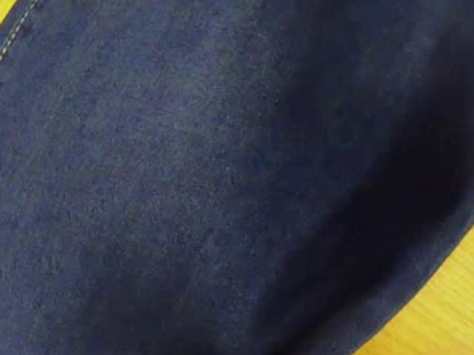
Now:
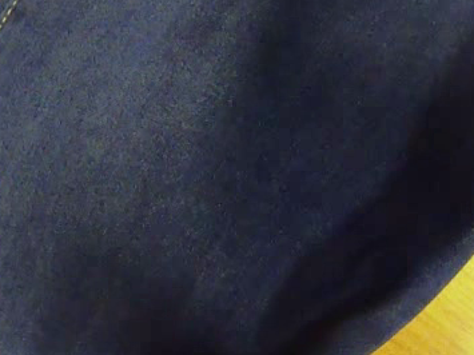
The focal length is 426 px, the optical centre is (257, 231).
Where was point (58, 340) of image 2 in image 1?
[63, 338]
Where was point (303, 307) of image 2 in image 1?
[297, 302]
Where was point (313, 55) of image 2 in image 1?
[294, 57]
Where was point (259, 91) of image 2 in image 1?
[245, 93]
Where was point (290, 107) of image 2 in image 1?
[275, 107]
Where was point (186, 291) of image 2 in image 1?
[183, 287]
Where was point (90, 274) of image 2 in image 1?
[92, 272]
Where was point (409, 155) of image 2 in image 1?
[394, 147]
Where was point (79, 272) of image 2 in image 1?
[83, 271]
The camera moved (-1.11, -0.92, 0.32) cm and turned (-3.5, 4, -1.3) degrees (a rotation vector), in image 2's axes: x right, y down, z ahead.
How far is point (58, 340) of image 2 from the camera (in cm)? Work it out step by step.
In image 1: (63, 338)
Lens distortion: too large to triangulate
Depth ≈ 13.1 cm
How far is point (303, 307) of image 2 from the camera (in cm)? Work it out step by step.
In image 1: (297, 302)
Lens distortion: too large to triangulate
Depth ≈ 12.5 cm
